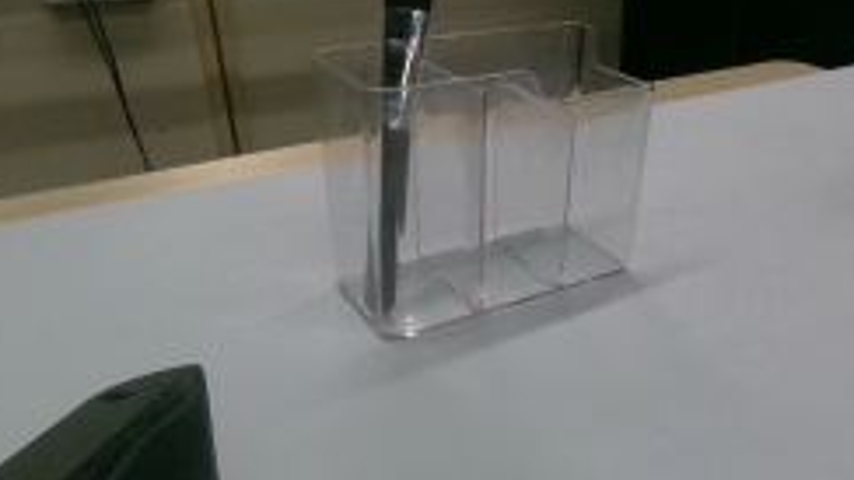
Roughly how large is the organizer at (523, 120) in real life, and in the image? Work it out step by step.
Actual size ≈ 13.0 cm
Edge pixels: (330, 195), (640, 161)
Apparent size = √((640 - 330)² + (195 - 161)²) = 312 px
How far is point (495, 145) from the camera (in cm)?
28.0
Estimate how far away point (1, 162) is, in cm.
127.5
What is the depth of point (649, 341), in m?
0.310
